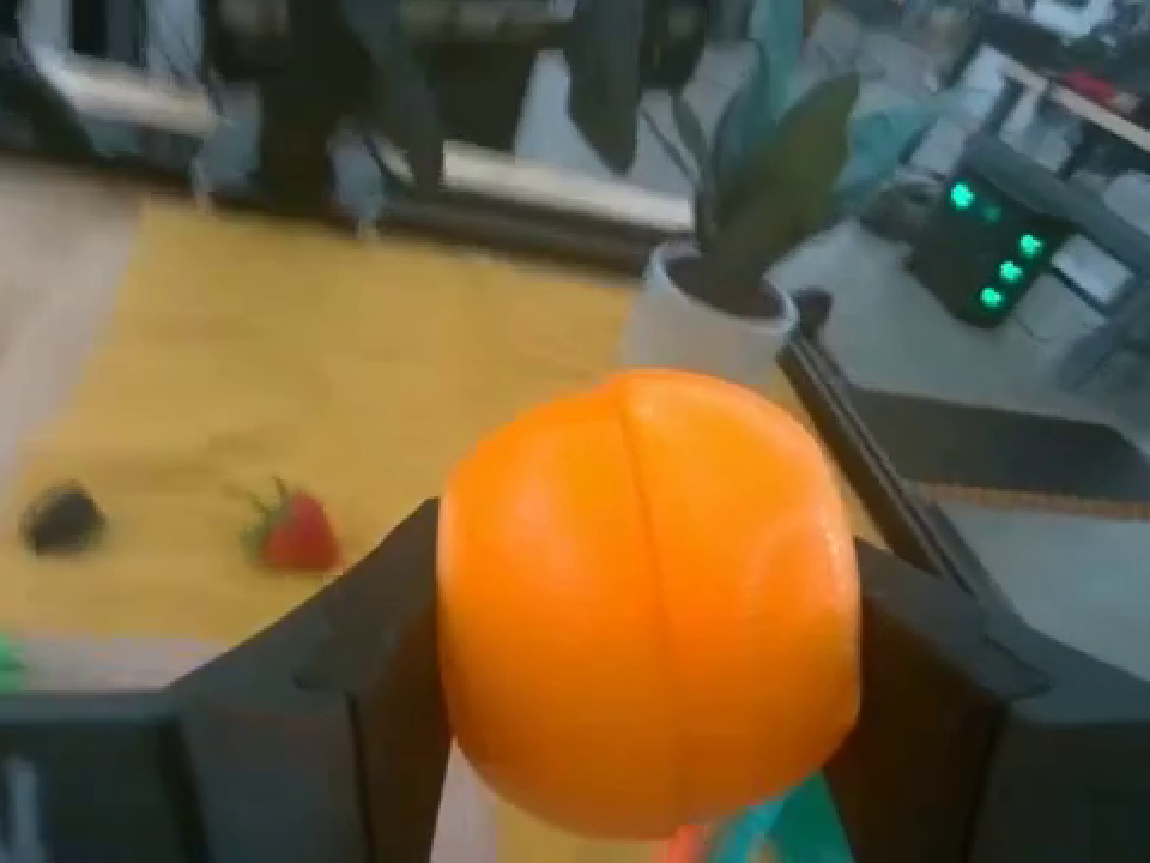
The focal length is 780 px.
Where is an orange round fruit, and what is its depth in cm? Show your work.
Position in the image: (648, 602)
Opposite edges: (439, 605), (858, 605)
Span in the image = 858 - 439 = 419 px
Physical span ≈ 4.3 cm
Depth = focal length × physical span / span in the image = 780 × 4.3 / 419 = 8.0 cm
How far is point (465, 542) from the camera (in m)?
0.083
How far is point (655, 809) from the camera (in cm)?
7.7
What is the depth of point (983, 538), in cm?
205.3
